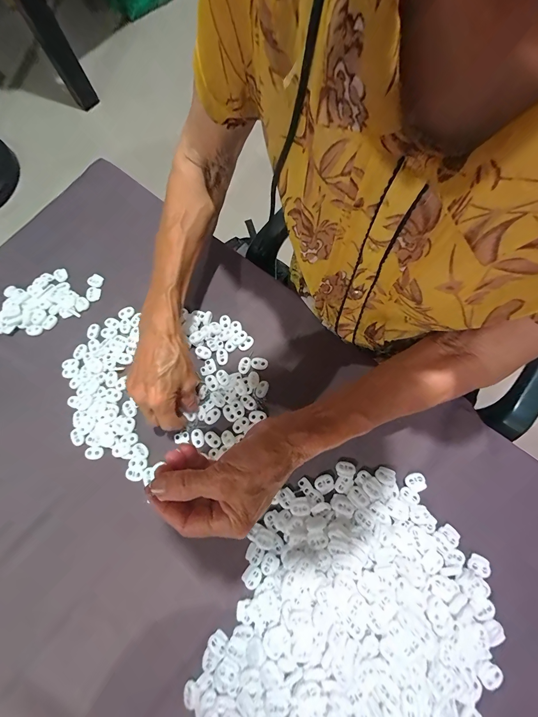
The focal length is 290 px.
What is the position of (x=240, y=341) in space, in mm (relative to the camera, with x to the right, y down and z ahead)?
(-38, -23, 393)

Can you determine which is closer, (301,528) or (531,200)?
(531,200)

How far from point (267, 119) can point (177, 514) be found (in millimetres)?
322

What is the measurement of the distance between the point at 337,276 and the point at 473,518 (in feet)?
1.02

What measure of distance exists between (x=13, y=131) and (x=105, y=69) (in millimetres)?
467

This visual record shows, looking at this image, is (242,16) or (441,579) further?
(441,579)

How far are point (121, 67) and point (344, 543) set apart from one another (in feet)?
6.21

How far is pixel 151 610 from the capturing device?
1.071ft

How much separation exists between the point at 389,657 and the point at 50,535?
0.38 meters

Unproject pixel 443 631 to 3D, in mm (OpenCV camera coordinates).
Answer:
(168, 263, 284)

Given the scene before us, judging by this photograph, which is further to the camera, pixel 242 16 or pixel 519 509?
pixel 519 509

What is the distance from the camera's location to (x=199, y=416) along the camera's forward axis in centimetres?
37.1

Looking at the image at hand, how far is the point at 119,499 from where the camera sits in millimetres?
379

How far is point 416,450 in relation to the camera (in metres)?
0.34

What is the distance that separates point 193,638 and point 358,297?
0.41 metres

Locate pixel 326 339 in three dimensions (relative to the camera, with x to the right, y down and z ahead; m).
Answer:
(0.079, -0.026, 0.403)

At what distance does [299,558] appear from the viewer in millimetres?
306

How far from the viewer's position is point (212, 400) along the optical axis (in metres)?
0.38

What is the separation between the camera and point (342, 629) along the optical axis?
0.29m

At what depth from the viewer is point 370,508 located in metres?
0.33

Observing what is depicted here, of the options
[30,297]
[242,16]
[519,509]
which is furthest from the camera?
[30,297]

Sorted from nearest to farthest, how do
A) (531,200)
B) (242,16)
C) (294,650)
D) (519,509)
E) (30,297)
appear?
(531,200)
(242,16)
(294,650)
(519,509)
(30,297)

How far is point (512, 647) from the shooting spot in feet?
0.94
